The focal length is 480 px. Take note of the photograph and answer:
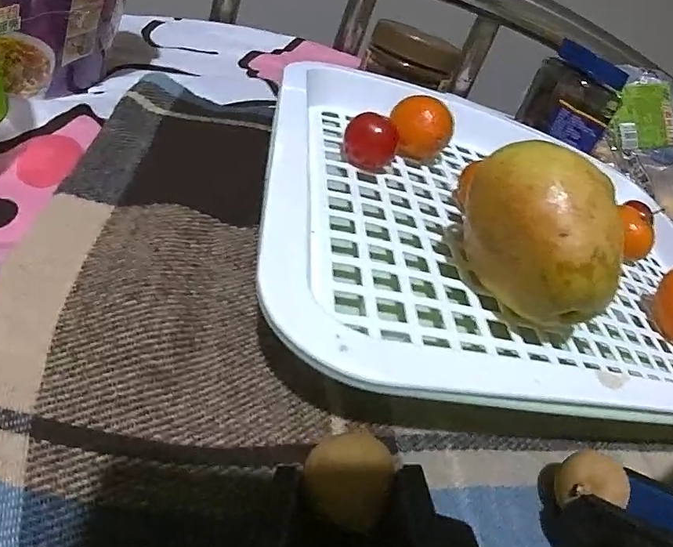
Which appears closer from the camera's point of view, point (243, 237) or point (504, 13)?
point (243, 237)

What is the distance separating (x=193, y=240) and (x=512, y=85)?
51.2 cm

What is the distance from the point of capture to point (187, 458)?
119mm

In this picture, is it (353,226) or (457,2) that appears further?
(457,2)

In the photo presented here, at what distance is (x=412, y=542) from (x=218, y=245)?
134mm

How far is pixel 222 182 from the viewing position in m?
0.219

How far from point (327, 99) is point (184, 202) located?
14.9 centimetres

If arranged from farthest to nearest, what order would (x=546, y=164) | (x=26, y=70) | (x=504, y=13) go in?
(x=504, y=13) > (x=26, y=70) > (x=546, y=164)

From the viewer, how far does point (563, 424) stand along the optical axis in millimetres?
170

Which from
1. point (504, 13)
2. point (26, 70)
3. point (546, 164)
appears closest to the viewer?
point (546, 164)

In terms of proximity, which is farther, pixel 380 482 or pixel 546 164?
pixel 546 164

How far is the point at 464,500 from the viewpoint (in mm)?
134

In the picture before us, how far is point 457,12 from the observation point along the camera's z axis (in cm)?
48.7

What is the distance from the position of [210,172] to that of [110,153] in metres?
0.051

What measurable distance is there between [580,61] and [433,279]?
26.3cm

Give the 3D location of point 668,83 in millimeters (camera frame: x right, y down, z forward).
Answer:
(310, -198, 356)

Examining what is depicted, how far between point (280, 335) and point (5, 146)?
0.199m

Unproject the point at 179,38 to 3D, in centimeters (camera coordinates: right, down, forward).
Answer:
(-14.2, -22.1, 39.1)

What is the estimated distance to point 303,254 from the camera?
144 millimetres

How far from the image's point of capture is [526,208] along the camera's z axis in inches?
6.23

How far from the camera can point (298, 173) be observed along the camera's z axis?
0.591 ft

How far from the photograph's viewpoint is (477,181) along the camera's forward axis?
0.178 meters

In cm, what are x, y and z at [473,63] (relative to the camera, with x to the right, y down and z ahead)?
(16.0, -25.8, 52.6)
